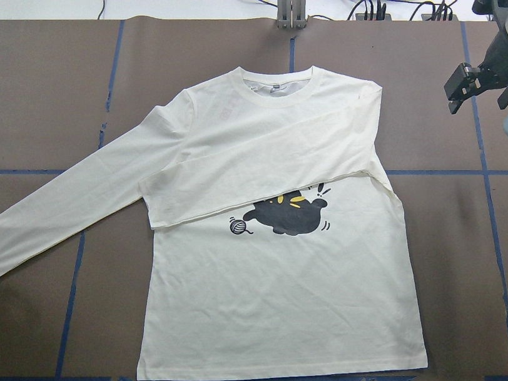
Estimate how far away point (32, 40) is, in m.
1.016
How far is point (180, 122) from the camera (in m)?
0.931
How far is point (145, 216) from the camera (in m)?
0.858
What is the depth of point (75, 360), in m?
0.763
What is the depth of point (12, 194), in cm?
86.6
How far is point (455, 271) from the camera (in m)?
0.827
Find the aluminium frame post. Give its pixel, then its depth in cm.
(291, 14), 99.1 cm
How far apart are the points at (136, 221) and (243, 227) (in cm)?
21.3
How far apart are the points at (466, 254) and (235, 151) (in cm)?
50.3
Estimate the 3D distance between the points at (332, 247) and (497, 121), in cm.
46.0
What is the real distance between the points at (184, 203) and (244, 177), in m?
0.130
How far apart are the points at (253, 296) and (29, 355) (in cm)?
40.1
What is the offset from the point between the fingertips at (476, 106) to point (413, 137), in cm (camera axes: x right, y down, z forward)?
-6.9, 2.1, 16.4
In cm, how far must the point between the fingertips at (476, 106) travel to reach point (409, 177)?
19.0
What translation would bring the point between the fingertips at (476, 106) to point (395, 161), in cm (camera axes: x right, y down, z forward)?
-11.3, 7.5, 13.9
